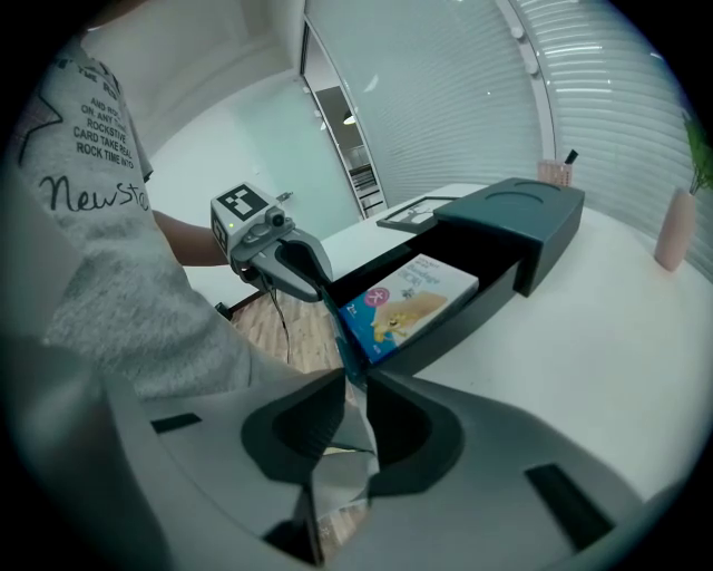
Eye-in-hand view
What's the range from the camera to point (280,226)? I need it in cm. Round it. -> Its depth is about 22 centimeters.
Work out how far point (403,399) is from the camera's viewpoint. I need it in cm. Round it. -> It's 7 centimeters away.
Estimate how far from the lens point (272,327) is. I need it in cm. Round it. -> Roughly 164 centimeters.
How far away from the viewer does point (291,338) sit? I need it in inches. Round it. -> I'd say 54 inches.
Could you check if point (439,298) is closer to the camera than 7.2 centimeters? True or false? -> false
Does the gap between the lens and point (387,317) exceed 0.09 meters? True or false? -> true
